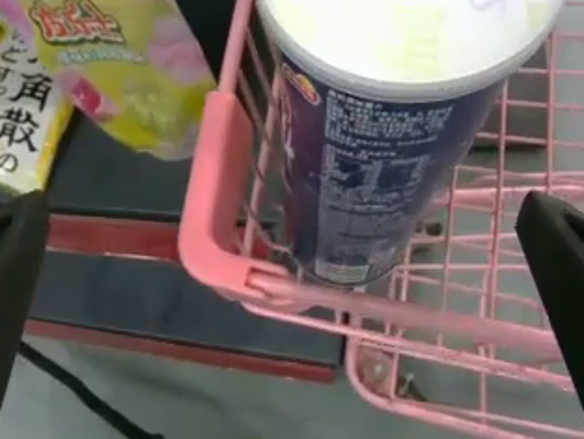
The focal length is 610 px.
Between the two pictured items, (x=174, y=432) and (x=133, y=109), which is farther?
(x=174, y=432)

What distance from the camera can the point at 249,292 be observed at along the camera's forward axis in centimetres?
21.1

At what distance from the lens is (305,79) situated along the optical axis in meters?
0.143

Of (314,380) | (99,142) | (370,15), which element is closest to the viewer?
(370,15)

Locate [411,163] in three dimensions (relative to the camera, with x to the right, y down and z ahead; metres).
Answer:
(0.031, -0.015, 0.168)

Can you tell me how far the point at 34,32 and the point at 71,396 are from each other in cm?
68.8

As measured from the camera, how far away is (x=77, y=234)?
0.498 meters

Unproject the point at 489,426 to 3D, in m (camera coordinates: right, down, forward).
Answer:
(0.228, 0.243, 0.739)

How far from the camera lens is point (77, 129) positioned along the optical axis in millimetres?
508

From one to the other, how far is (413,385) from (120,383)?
447 mm

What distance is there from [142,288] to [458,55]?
79.8cm

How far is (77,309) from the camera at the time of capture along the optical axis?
35.02 inches

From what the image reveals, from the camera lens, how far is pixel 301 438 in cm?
87.0

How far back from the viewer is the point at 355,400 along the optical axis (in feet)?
2.840

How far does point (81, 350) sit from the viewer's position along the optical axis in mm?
965

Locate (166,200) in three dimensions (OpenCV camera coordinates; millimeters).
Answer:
(-97, -14, 469)

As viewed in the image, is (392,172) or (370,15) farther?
(392,172)

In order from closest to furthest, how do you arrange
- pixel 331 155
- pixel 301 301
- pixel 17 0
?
pixel 331 155
pixel 301 301
pixel 17 0

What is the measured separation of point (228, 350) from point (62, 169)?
0.408 m

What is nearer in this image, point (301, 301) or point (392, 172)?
point (392, 172)

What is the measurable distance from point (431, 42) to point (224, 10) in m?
0.424

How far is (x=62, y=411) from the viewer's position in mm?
932

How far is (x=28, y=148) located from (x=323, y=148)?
398 millimetres
